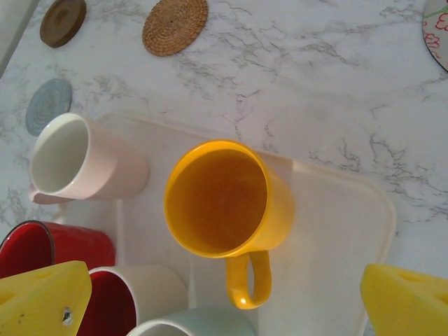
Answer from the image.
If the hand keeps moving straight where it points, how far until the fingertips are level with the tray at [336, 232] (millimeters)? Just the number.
127
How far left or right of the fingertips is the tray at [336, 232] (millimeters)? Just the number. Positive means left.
-96
